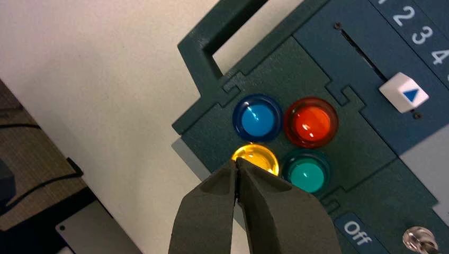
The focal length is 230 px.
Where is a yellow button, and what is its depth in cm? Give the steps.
Position in the image: (256, 153)
Edges: (238, 149), (278, 164)
Span in the image = sqrt((278 - 238)**2 + (164 - 149)**2) = 43 px
Actual span ~ 2.8 cm
Depth = focal length * actual span / span in the image = 230 * 2.8 / 43 = 15.0 cm
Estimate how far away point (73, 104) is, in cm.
27.6
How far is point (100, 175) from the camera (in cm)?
28.4
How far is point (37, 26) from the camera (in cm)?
26.8
